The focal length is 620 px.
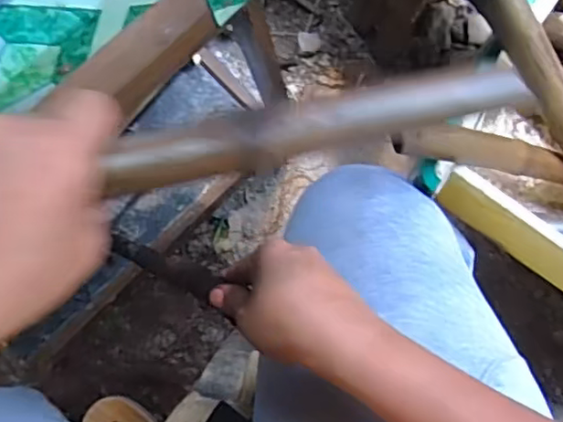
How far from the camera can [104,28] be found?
41.9cm

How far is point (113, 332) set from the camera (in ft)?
3.158

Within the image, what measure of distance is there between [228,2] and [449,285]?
28.4 centimetres

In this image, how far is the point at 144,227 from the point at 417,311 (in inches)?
22.21

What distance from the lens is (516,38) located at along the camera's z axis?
0.479 m

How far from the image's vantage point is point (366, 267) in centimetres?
44.2

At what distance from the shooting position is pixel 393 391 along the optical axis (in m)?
0.322

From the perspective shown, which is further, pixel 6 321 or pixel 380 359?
pixel 380 359

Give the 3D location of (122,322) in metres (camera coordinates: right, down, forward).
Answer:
(-0.232, 0.168, 0.966)

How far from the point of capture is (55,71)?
1.364ft

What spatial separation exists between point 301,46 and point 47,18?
63.5 cm

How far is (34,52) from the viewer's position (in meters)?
0.393

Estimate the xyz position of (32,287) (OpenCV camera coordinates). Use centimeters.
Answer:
(-9.4, 2.9, 25.3)

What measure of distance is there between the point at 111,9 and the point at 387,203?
0.758ft

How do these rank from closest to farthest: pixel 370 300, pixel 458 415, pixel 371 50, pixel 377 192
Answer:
pixel 458 415 < pixel 370 300 < pixel 377 192 < pixel 371 50

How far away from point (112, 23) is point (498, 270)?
2.236ft

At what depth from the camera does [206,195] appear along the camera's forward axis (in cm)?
90.2

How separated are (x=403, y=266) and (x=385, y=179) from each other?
83 millimetres

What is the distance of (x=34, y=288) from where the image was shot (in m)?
0.254

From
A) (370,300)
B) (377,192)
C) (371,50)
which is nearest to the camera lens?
(370,300)

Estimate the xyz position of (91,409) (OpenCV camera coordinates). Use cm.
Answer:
(-25.6, 27.6, 90.1)

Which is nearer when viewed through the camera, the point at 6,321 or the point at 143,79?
the point at 6,321

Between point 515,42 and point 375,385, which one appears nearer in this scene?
point 375,385
